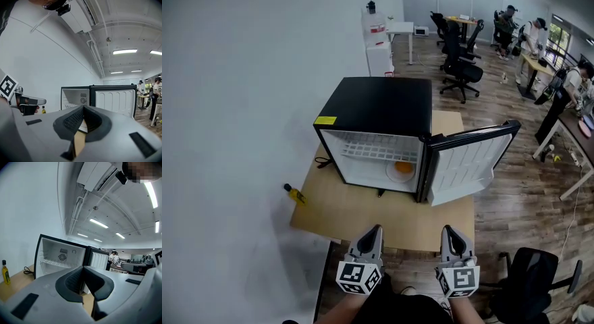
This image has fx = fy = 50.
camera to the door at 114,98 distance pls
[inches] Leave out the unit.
10.5
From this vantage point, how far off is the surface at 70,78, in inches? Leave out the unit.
44.1
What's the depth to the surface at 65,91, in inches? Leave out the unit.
22.4
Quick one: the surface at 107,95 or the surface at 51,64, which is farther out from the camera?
surface at 51,64
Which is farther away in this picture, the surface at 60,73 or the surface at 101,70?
surface at 101,70
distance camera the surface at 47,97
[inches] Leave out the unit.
24.7
